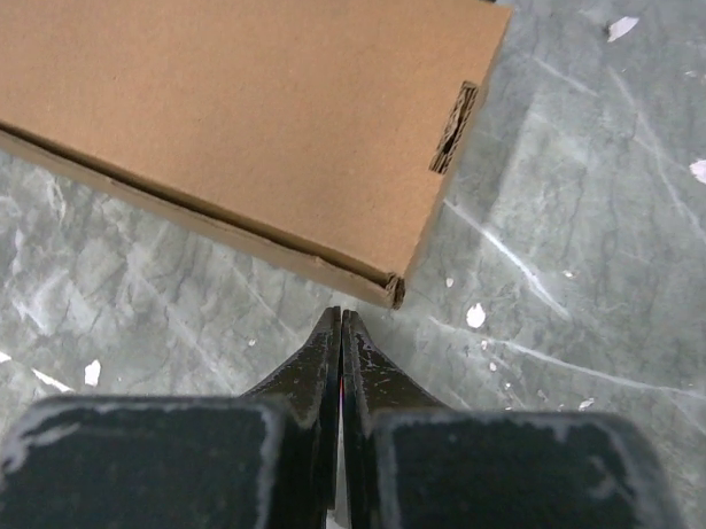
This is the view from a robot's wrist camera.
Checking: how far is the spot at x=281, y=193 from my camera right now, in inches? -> 4.8
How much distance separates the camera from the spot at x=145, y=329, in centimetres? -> 16.6
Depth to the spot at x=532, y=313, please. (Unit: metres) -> 0.162
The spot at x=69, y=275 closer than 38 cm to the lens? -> yes
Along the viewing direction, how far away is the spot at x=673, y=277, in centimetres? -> 16.3
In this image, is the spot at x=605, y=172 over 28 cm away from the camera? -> no
